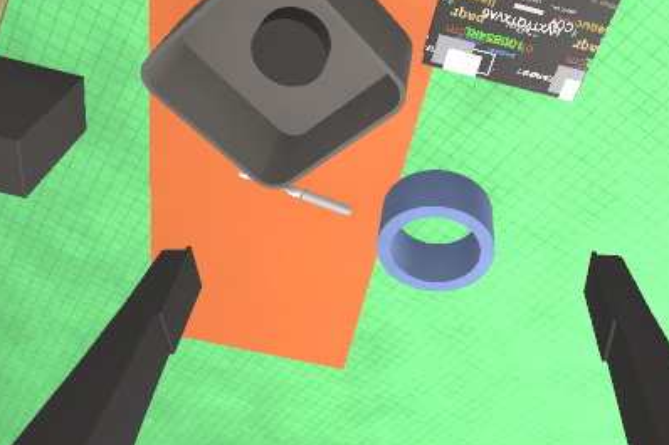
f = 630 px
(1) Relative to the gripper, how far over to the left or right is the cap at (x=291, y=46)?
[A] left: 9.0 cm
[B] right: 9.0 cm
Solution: [A] left: 9.0 cm
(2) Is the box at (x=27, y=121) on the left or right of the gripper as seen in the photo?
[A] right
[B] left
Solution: [B] left
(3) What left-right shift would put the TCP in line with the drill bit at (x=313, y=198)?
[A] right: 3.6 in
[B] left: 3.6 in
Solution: [B] left: 3.6 in
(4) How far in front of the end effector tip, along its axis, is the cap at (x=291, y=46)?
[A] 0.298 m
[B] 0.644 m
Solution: [A] 0.298 m
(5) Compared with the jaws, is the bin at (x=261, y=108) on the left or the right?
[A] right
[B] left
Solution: [B] left
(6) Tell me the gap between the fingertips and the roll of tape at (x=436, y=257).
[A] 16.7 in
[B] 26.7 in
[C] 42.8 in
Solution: [A] 16.7 in
